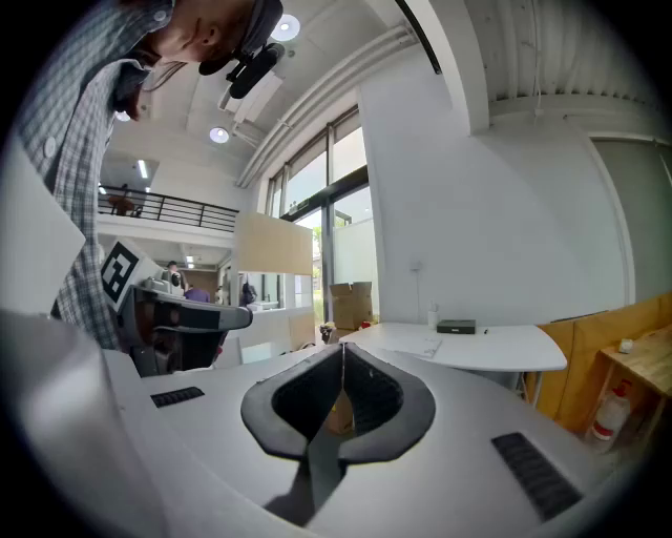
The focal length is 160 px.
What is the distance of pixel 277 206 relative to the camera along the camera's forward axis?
3.876 m

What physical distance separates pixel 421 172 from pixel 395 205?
1.324 feet

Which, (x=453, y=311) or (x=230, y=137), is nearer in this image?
(x=453, y=311)

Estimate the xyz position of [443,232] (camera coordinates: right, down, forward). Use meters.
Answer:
(0.825, -0.285, 1.152)

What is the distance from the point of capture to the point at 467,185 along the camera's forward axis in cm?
101.2

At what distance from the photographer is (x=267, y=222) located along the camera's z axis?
5.369 ft

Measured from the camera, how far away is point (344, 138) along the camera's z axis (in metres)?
2.493

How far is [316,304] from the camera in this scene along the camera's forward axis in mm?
2477

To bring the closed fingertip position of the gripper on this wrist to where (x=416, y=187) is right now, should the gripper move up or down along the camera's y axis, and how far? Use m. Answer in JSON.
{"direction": "up", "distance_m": 0.798}

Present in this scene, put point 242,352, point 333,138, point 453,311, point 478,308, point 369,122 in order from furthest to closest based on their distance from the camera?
point 333,138 → point 369,122 → point 242,352 → point 453,311 → point 478,308

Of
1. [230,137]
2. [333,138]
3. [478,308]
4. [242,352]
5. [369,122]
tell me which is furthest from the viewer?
[230,137]

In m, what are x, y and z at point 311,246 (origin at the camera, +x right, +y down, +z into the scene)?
(-0.425, -0.291, 2.131)

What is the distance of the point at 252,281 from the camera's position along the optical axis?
12.183ft

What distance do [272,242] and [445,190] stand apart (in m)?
1.789

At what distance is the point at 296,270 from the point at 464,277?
1736mm

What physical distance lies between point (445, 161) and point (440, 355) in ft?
5.020

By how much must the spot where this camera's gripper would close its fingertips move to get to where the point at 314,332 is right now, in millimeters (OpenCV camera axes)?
(-362, 807, 1888)

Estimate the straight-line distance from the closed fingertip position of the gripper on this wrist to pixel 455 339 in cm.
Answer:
93.8

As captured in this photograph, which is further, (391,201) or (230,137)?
(230,137)

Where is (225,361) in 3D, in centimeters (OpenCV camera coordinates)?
(-108.9, 87.8, 114.7)

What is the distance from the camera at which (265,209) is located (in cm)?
430.2

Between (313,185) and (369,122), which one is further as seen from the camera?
(313,185)

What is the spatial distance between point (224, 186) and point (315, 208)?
4052 millimetres

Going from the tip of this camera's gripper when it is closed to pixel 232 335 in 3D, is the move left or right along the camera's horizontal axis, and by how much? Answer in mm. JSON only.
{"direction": "left", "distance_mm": 1054}

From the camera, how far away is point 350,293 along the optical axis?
136.1 cm

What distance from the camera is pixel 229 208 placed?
423.8cm

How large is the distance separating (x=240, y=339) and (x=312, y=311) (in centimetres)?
94.0
